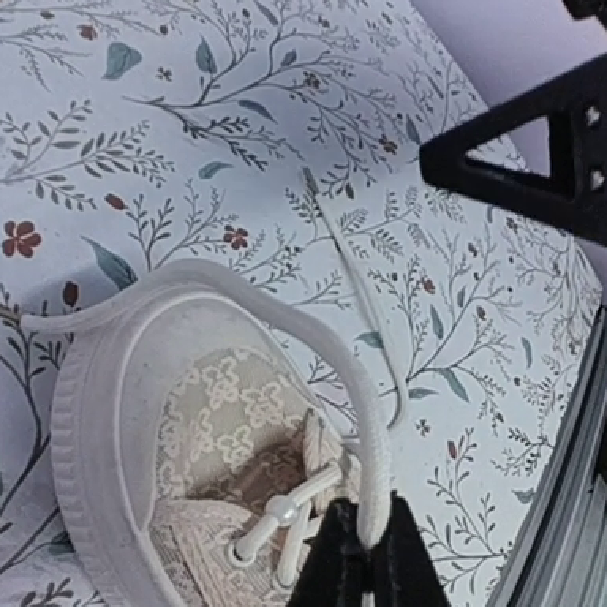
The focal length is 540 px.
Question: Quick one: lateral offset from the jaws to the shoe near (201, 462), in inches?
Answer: 2.1 to the left

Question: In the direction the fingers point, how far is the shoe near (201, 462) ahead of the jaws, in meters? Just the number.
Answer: 0.048

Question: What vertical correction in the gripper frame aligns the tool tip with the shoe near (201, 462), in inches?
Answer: 1.6 down

